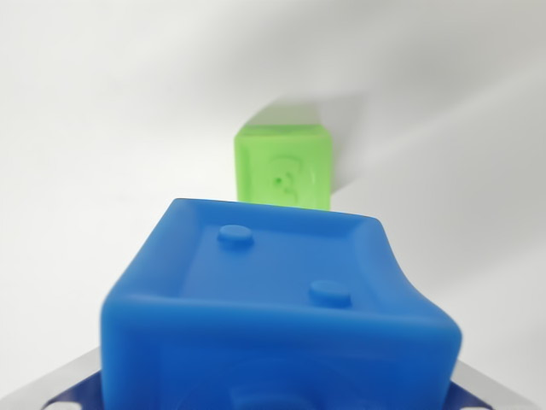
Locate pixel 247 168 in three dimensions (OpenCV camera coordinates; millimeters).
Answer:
(-18, -21, 243)

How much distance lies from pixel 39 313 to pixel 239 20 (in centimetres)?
25.7

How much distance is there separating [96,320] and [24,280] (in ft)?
0.195

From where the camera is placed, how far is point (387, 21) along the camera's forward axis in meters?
0.267

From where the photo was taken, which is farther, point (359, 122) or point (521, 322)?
point (521, 322)

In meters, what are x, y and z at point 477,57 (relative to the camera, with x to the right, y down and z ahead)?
(0.124, -0.093, 0.273)

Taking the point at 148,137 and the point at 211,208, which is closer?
the point at 211,208

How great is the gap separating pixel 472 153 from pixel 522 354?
0.169 m

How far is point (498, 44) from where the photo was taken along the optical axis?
0.271 m

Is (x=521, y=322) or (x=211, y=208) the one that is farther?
(x=521, y=322)

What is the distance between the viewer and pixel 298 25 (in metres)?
0.268

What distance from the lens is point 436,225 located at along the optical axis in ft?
1.005

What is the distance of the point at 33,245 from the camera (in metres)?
0.312

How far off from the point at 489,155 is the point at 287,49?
151 mm

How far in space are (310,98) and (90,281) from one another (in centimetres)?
20.6

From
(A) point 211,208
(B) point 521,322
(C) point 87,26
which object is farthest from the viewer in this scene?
(B) point 521,322

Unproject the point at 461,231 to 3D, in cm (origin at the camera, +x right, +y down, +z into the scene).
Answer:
(12.9, 1.7, 30.7)

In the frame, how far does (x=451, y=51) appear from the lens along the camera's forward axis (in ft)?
0.893

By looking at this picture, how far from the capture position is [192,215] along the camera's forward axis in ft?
0.325

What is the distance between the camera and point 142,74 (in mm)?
277

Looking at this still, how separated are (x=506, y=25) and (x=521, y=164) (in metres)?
0.090

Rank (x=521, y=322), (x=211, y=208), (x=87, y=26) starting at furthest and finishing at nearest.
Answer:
(x=521, y=322) > (x=87, y=26) > (x=211, y=208)

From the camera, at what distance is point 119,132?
28.8 cm
